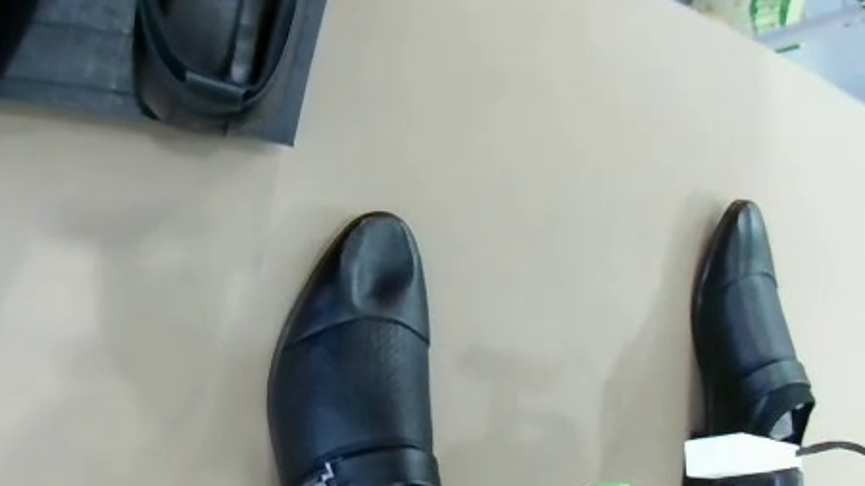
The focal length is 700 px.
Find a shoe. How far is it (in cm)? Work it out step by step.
Pixel: (348, 377)
Edge pixels: (275, 456), (432, 445)
Apparent size = √((432 - 275)² + (456 - 445)²) = 157 px
Actual size ≈ 9.0 cm
Depth = focal length · actual size / apparent size = 700 · 9.0 / 157 = 40.1 cm
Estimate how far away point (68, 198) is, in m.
0.366
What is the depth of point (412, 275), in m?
0.418
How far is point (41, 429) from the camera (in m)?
0.367
